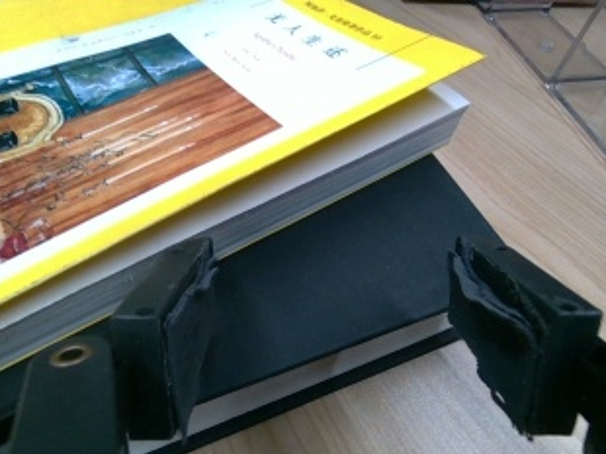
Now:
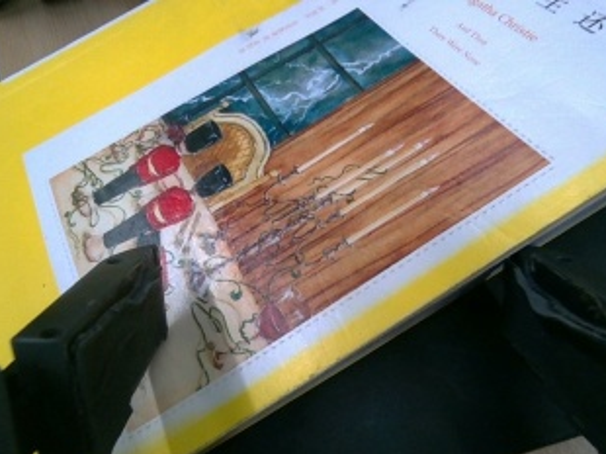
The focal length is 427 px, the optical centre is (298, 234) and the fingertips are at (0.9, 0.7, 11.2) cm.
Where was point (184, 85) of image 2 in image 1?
out of view
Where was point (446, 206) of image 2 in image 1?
[197, 154]
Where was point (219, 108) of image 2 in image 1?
[23, 90]
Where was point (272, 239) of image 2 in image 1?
[39, 185]
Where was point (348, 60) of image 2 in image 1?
[151, 65]
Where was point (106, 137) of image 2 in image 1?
out of view
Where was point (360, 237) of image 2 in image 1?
[119, 178]
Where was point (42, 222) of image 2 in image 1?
out of view
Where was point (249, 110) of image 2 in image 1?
[52, 93]
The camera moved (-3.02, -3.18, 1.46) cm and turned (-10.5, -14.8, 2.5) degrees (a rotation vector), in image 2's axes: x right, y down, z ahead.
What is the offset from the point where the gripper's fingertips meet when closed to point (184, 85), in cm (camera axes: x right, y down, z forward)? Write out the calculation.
In image 1: out of view, so can't triangulate
Depth by eye: about 13.4 cm
Right of the camera = (x - centre x) * depth / focal length = (184 - 298) * 13.4 / 427 = -3.6 cm
Down from the camera = (y - centre y) * depth / focal length = (85 - 234) * 13.4 / 427 = -4.7 cm
From the fingertips = (right, down, depth) - fingertips = (-3.6, -4.7, 13.4) - (0.9, 0.7, 11.2) = (-4.5, -5.4, 2.2) cm
Between the fingers? no
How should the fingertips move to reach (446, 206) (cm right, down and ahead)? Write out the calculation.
In image 1: (197, 154)
Lens distortion: small
Corrected for the turn = (197, 154) rotated by (10.5, 14.8, -2.5) degrees = (302, 75)
Shift in x = 302 - 446 = -144 px
Pixels from centre = 302 - 298 = 4 px
Depth = (focal length * move right - pixels from centre * move ahead) / shift = (427 * (-3.02) - 4 * 1.46) / (-144) = (-1289.54 - 5.84) / (-144) = -1295.38 / (-144) = 9.0 cm
Right of the camera = (x - centre x) * depth / focal length = (446 - 298) * 9.0 / 427 = 3.1 cm
Down from the camera = (y - centre y) * depth / focal length = (206 - 234) * 9.0 / 427 = -0.6 cm
From the fingertips = (right, down, depth) - fingertips = (3.1, -0.6, 9.0) - (0.9, 0.7, 11.2) = (2.2, -1.3, -2.2) cm
Between the fingers? no
